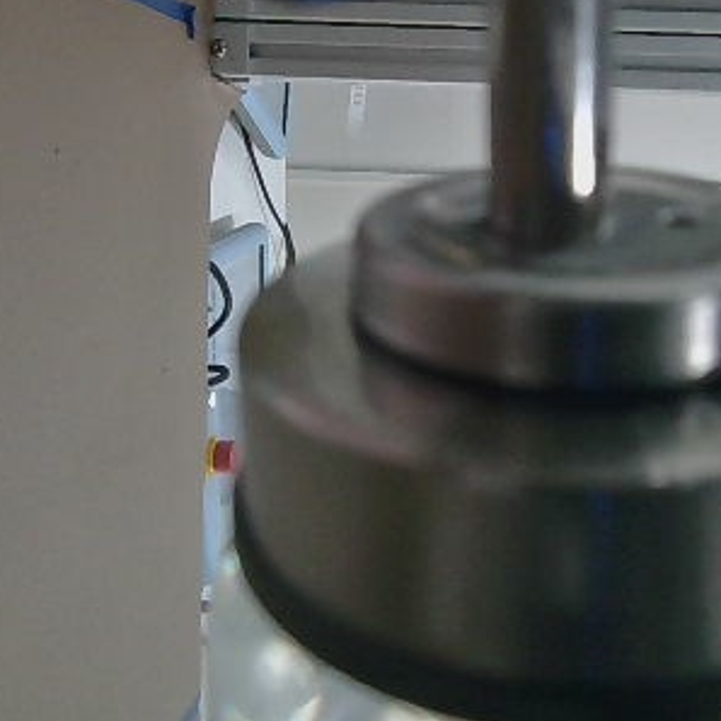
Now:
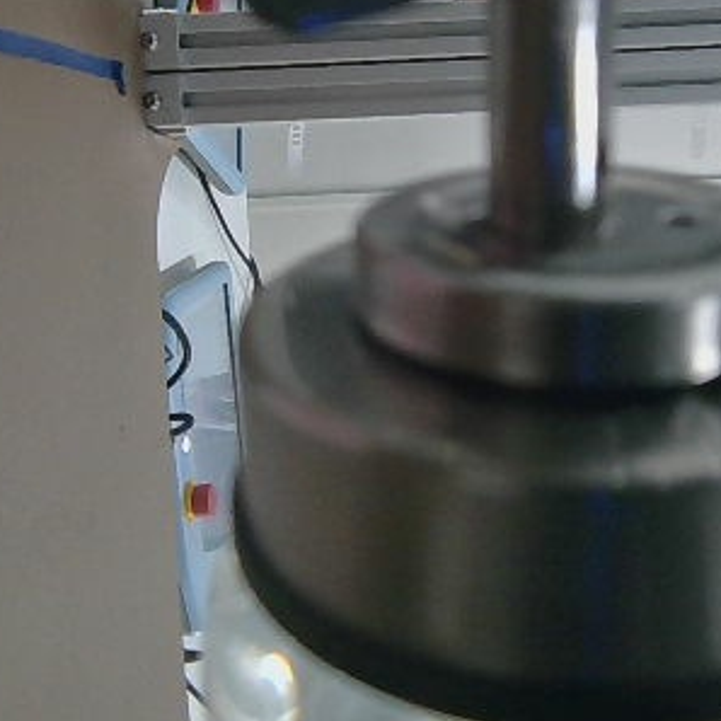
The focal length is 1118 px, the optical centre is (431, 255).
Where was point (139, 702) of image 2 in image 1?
[157, 644]
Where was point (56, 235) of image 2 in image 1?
[119, 170]
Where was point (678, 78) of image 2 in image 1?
out of view
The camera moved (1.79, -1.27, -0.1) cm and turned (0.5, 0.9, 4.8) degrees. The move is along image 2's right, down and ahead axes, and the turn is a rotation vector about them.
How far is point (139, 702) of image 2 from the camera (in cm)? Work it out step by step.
In image 1: (157, 644)
Lens distortion: small
Without the rotation = (157, 644) rotated by (-0.5, -0.9, -4.8) degrees = (172, 679)
Disparity in x = 172 − 139 = 33 px
Pixels from centre = 172 − 431 = -259 px
Depth = (focal length × move right − pixels from centre × move ahead) ÷ disparity = (1118 × 1.79 − (-259) × (-0.1)) ÷ 33 = (2001.22 − 25.9) ÷ 33 = 1975.32 ÷ 33 = 59.9 cm
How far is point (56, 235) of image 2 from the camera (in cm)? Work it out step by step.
In image 1: (119, 170)
Lens distortion: small
Without the rotation = (119, 170) rotated by (-0.5, -0.9, -4.8) degrees = (95, 207)
Disparity in x = 95 − 56 = 39 px
Pixels from centre = 95 − 431 = -336 px
Depth = (focal length × move right − pixels from centre × move ahead) ÷ disparity = (1118 × 1.79 − (-336) × (-0.1)) ÷ 39 = (2001.22 − 33.6) ÷ 39 = 1967.62 ÷ 39 = 50.5 cm
